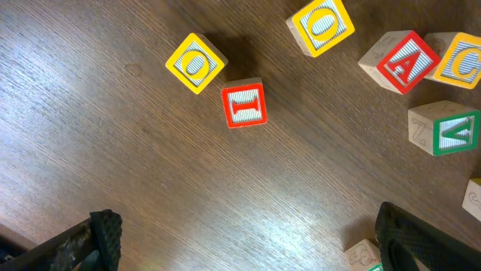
Q: How far apart sideways are the gripper tips and the red-lettered cube near (243,91), and in what direction?
A: For the red-lettered cube near (243,91): 0.2 cm to the right.
Q: Going 22 cm along the direction the fingers point: short of the red-lettered cube near (243,91) still?
A: No.
Q: how far up or down should you move the gripper, in its own frame, to line up on the red-lettered cube near (243,91)?
A: Looks like 2.5 cm up.
